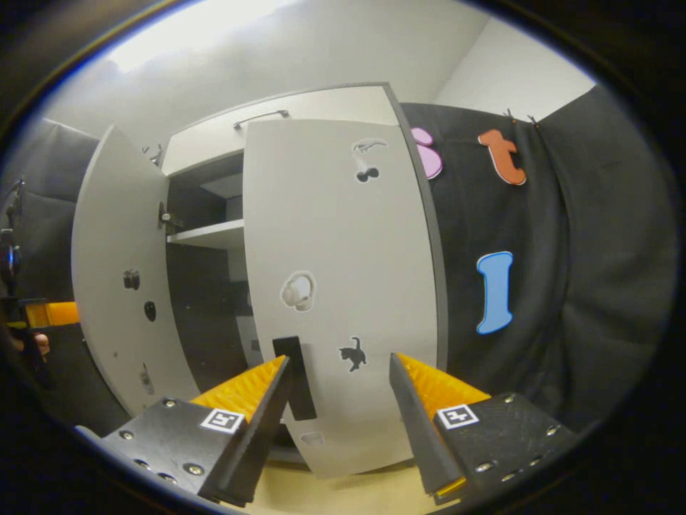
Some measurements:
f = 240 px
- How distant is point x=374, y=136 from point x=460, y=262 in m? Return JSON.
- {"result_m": 0.565}
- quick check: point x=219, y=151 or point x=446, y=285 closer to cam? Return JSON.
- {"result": "point x=219, y=151"}
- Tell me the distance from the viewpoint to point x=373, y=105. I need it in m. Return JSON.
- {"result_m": 0.371}
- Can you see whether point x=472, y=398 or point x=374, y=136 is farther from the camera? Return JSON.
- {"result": "point x=374, y=136"}
